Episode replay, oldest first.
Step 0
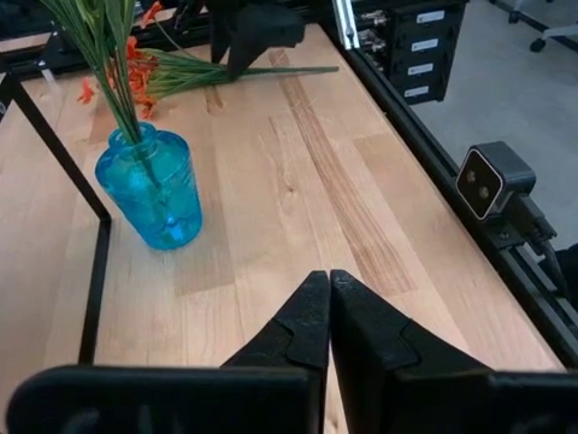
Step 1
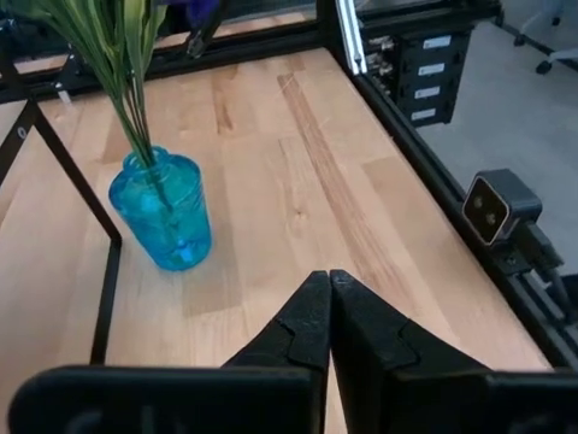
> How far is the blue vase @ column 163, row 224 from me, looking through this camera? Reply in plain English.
It's about 293 mm away.
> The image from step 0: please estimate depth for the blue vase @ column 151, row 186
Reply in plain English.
Approximately 279 mm.
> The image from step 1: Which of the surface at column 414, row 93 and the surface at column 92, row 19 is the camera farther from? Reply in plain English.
The surface at column 414, row 93, by depth.
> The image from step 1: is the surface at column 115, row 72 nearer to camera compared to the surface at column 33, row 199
yes
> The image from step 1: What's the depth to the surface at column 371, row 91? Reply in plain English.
Somewhere near 520 mm.
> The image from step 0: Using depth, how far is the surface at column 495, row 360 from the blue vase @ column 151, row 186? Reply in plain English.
Just about 259 mm.
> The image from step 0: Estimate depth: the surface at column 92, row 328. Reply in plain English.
It's about 286 mm away.
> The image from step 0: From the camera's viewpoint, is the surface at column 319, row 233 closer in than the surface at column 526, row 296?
no
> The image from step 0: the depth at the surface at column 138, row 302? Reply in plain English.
That's 298 mm.
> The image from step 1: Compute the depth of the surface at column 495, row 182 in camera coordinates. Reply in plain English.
Somewhere near 292 mm.
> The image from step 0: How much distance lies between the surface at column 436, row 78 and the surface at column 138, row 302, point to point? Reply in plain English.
I get 663 mm.
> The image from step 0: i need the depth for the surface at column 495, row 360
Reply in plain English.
The camera is 249 mm from the surface at column 495, row 360.
